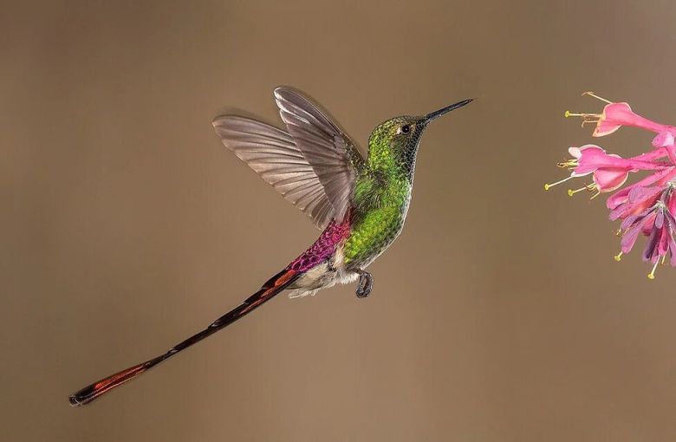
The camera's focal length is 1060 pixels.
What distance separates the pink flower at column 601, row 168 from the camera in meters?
0.325 m

